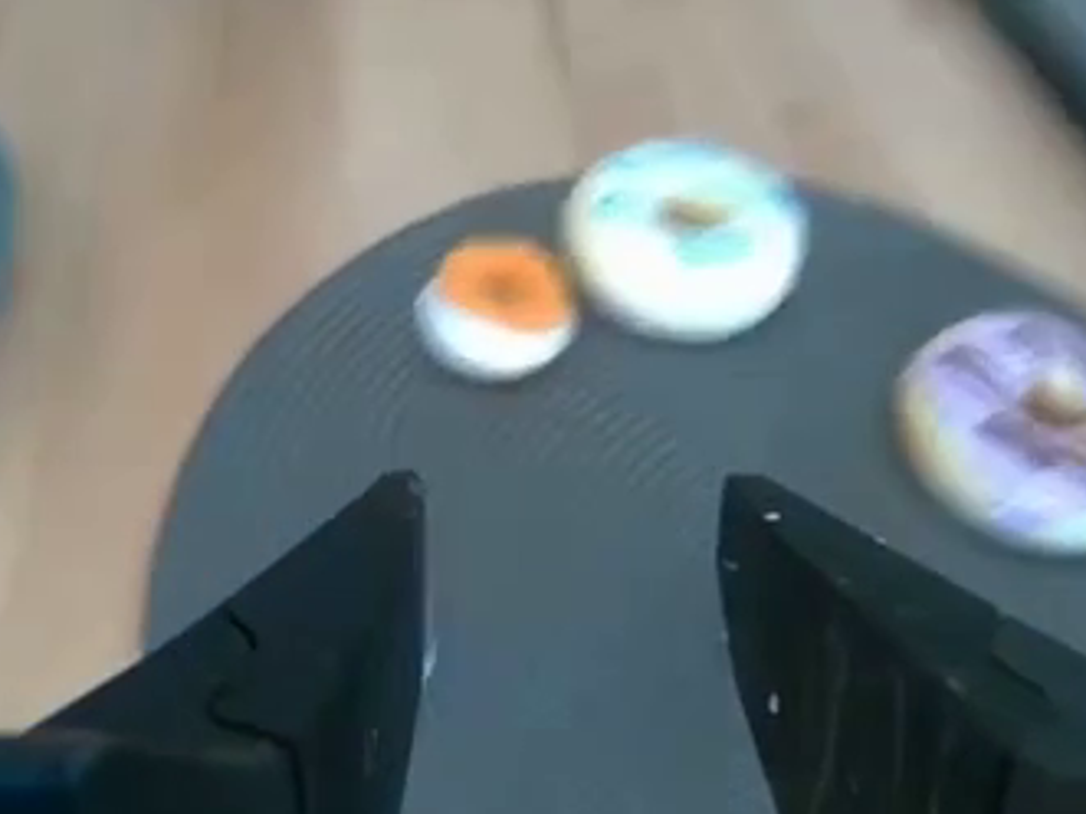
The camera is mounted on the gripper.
- Would a person facing the camera see the orange mini donut at (500, 303) to the right of the white donut at (680, 221)?
- Yes
- Sweeping the orange mini donut at (500, 303) away from the white donut at (680, 221) means moving it which way in the image, right or left?
- Left
